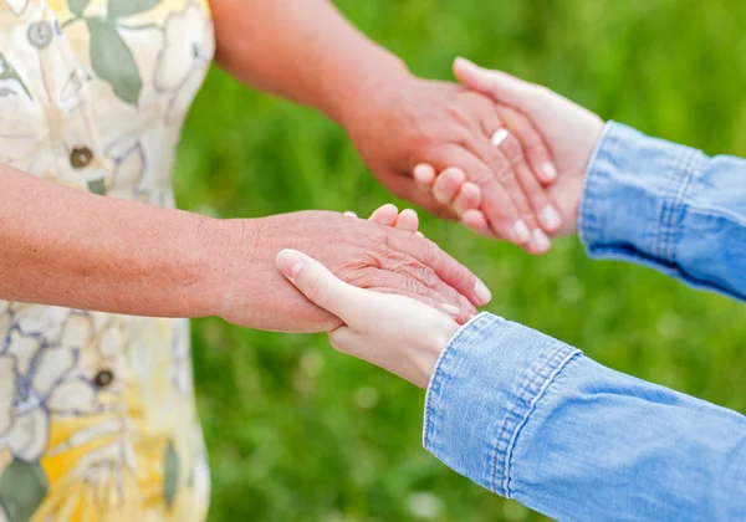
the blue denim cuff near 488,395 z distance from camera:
38.8 inches
